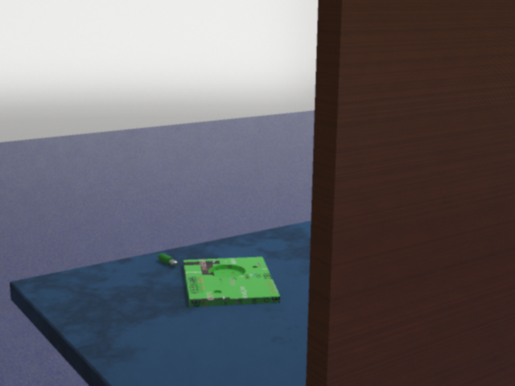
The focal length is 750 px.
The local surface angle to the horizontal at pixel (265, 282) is 0°.
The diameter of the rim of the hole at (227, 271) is 0.054 m.
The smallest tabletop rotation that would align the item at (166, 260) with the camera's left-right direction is 50°.
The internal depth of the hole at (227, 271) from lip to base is 0.007 m.
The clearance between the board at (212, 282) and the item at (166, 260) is 0.009 m.
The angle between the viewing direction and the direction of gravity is 75°.
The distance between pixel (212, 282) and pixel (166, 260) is 0.116 m.
